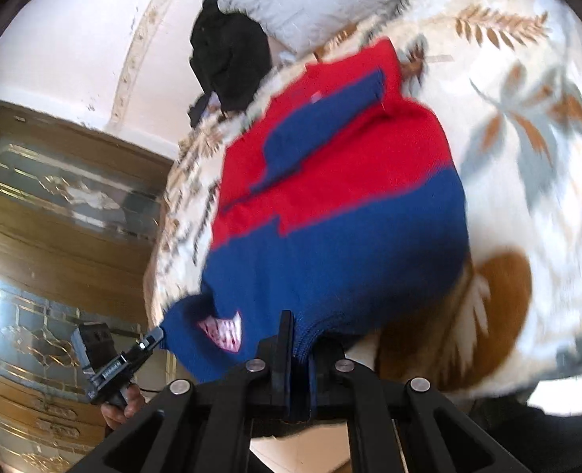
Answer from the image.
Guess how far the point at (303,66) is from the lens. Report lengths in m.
0.440

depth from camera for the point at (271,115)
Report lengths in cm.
45.4

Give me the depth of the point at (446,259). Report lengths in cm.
14.1

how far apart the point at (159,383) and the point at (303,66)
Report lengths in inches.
60.9

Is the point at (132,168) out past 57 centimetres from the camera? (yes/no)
Yes

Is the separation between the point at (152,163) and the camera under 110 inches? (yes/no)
Yes

